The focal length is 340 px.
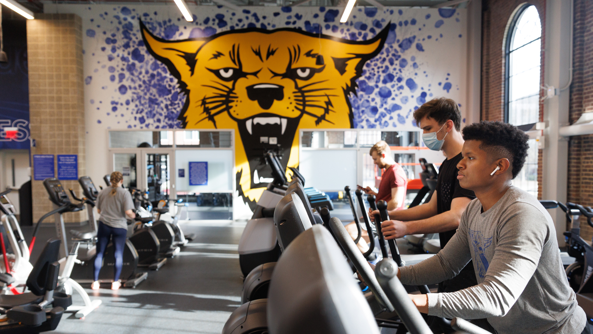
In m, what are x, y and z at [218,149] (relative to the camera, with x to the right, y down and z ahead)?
(-1.88, -0.41, 8.24)

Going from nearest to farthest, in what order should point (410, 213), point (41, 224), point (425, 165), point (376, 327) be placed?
point (376, 327)
point (410, 213)
point (425, 165)
point (41, 224)

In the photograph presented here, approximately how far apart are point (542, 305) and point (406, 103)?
766 cm

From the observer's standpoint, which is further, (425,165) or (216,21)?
(216,21)

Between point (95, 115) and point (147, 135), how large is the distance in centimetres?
128

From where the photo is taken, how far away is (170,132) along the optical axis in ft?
26.9

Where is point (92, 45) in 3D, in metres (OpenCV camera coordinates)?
(-4.84, -2.87, 8.12)

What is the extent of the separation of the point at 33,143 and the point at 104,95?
1.87 m

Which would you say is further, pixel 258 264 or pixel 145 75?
pixel 145 75

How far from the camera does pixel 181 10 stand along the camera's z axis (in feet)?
19.5

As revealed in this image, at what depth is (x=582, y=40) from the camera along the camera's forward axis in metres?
5.52

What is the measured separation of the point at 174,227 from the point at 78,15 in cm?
598

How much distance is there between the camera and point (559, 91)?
562cm

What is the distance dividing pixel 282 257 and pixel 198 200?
8.36 meters

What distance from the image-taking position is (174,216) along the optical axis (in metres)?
6.02

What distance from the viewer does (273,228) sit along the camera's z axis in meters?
3.76

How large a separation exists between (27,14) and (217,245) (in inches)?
220

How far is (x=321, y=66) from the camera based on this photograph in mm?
8297

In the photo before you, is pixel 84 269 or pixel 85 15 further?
pixel 85 15

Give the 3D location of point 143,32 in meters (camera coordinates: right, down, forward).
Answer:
(-3.65, -3.20, 8.18)

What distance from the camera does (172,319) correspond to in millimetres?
3129

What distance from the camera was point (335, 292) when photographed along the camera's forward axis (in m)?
0.46

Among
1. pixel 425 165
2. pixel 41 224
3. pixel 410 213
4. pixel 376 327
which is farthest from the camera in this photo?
pixel 41 224
